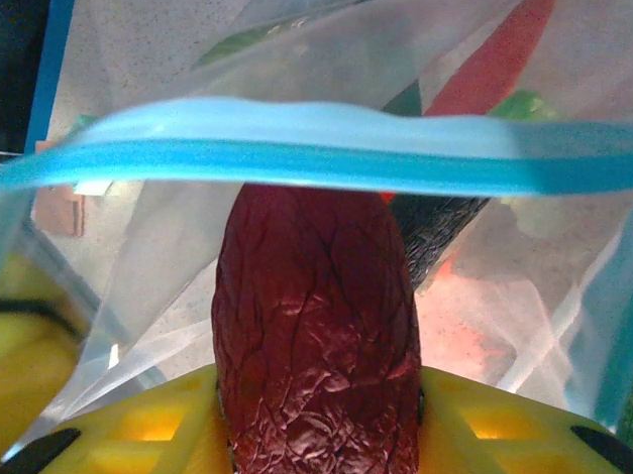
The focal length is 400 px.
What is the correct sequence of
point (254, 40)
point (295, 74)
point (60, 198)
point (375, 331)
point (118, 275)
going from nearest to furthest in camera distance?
1. point (375, 331)
2. point (295, 74)
3. point (254, 40)
4. point (118, 275)
5. point (60, 198)

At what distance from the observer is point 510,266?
0.713 ft

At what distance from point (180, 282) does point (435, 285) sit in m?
0.229

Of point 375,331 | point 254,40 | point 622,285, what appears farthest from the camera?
point 254,40

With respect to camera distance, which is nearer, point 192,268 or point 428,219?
point 428,219

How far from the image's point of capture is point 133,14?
38.2 centimetres

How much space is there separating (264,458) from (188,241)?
300 mm

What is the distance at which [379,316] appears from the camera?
69mm

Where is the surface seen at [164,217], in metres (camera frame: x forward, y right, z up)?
(0.363, -0.140, 0.018)

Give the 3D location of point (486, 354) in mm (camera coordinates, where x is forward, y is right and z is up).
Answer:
(227, 98, -68)

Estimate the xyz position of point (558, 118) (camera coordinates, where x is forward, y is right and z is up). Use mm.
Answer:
(201, 124, 61)

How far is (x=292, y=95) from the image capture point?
0.890ft

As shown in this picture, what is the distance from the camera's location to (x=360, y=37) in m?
0.252

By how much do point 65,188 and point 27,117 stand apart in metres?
0.174

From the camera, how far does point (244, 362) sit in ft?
0.227

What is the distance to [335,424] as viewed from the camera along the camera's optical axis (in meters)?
0.066

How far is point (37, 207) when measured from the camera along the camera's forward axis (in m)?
0.480

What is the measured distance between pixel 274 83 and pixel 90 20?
0.286 meters

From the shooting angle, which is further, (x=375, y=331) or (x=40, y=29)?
(x=40, y=29)

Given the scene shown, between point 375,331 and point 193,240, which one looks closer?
point 375,331

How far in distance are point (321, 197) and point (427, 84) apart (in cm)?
19.3

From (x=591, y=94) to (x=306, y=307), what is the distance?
0.204 m

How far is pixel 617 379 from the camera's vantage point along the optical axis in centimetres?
19.4
